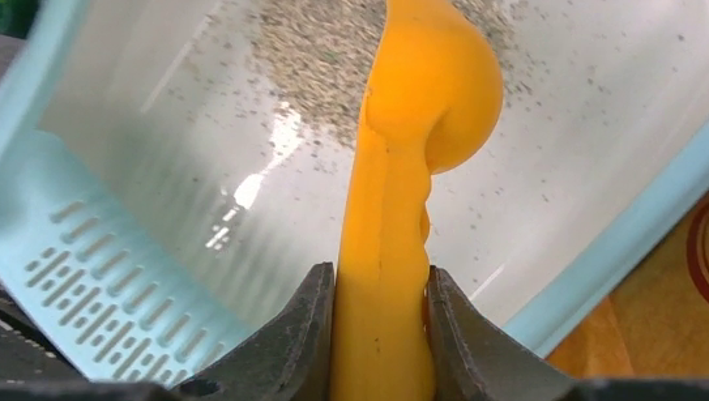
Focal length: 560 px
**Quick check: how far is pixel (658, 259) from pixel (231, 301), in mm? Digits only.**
290

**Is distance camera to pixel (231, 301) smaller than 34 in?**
Yes

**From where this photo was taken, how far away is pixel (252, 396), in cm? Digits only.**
7.2

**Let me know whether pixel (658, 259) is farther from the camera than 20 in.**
No

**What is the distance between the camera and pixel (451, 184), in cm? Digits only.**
38.7

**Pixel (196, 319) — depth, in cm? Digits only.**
32.9

